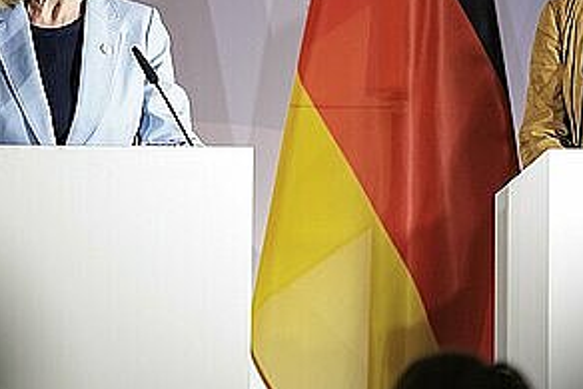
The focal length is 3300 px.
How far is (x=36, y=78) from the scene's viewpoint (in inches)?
348

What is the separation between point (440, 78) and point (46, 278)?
12.5 ft

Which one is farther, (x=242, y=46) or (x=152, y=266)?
(x=242, y=46)

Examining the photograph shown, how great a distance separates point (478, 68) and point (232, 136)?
28.6 inches

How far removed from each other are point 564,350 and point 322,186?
4.05m

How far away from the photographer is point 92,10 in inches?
357

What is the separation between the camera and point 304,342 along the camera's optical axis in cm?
934

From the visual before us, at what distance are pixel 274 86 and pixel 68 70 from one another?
77 cm

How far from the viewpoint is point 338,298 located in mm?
9358

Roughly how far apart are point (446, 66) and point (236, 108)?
24.1 inches

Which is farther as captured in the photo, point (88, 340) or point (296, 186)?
point (296, 186)

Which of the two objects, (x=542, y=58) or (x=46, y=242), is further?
(x=542, y=58)

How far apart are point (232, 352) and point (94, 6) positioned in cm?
341

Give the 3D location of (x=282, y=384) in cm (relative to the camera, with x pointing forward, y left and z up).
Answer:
(932, 3, -53)

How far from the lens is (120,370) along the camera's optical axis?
5707 mm

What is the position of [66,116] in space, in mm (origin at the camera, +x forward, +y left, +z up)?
(8875, 603, 209)

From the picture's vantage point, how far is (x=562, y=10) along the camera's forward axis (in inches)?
362

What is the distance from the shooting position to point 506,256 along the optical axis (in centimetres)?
787

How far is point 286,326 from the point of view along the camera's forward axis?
30.7 ft

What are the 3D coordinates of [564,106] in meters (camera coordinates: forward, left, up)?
(8.96, -0.74, 0.24)

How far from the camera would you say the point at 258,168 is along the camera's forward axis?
939cm
